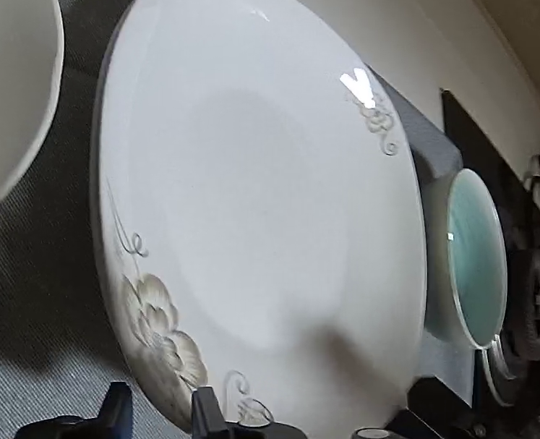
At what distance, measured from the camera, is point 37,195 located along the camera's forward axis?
16.9 centimetres

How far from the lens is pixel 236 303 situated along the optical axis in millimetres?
231

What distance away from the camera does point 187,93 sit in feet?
0.75

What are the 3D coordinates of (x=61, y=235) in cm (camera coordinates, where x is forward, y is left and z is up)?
(17.4, 7.0, -0.5)

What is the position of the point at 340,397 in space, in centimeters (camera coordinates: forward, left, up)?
(24.6, -3.5, -8.2)

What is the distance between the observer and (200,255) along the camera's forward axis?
0.22 m

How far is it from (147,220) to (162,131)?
41 mm

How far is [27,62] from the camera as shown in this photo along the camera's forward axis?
12.6 cm

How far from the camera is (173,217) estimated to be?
21.1cm

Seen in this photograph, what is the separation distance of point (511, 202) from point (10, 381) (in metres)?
0.57

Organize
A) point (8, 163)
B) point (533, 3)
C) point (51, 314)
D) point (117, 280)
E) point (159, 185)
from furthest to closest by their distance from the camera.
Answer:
point (533, 3), point (159, 185), point (51, 314), point (117, 280), point (8, 163)

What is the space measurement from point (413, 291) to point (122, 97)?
19.5 cm

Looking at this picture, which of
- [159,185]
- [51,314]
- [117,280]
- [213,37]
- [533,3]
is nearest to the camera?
[117,280]

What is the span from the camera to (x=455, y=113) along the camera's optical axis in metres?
0.49

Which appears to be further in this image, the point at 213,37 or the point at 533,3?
the point at 533,3

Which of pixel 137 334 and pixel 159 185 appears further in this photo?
pixel 159 185

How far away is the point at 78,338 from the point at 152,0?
0.13 m

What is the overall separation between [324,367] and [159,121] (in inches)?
5.38

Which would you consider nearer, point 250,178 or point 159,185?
point 159,185

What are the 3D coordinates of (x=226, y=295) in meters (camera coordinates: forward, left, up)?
(0.227, 0.018, -0.032)

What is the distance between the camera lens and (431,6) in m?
0.48

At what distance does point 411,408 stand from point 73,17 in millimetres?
222

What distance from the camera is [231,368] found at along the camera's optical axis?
8.23 inches
